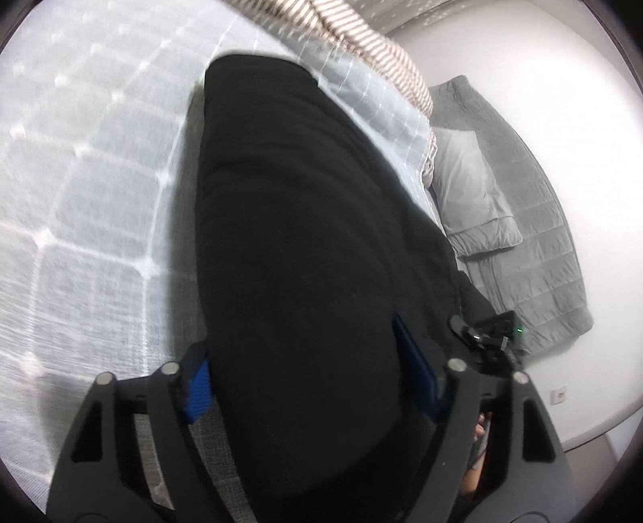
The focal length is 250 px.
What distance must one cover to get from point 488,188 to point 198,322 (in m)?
1.176

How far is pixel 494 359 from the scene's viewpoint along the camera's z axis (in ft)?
0.698

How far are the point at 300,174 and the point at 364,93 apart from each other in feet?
2.179

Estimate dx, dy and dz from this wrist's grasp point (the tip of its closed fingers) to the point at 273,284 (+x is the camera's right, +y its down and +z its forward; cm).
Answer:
(-1.4, -2.4, -4.0)

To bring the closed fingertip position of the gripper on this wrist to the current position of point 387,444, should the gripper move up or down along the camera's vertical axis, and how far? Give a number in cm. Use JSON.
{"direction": "down", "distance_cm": 3.5}

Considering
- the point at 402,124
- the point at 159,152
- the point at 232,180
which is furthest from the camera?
the point at 402,124

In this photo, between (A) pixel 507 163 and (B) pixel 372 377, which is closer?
(B) pixel 372 377

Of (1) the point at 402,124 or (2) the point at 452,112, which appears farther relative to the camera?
(2) the point at 452,112

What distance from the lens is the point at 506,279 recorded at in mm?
816

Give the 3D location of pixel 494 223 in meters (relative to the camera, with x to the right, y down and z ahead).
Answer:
(0.767, -0.133, 0.819)

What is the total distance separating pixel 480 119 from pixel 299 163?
1.560 metres

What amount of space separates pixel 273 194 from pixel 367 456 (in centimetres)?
11.3

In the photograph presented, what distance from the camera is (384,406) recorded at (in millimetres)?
76

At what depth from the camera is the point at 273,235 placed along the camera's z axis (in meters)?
0.099

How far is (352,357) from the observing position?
0.269 ft

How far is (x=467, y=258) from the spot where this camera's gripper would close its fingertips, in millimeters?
1070

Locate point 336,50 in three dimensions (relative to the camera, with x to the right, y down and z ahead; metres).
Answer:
(0.068, -0.555, 0.499)

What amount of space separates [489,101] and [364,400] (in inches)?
71.75

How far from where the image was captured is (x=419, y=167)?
818 mm

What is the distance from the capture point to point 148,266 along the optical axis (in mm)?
120

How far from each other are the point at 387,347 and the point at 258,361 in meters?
0.050

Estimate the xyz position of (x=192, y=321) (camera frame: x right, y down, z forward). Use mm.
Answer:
(-70, 39, 129)

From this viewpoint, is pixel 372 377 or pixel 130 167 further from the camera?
pixel 130 167

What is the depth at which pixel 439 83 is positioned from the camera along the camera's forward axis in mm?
1309

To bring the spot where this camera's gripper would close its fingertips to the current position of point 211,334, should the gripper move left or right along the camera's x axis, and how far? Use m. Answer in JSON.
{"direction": "left", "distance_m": 0.039}

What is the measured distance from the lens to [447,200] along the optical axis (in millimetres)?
919

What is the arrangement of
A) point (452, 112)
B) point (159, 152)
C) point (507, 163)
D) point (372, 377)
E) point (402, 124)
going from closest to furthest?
point (372, 377) → point (159, 152) → point (402, 124) → point (507, 163) → point (452, 112)
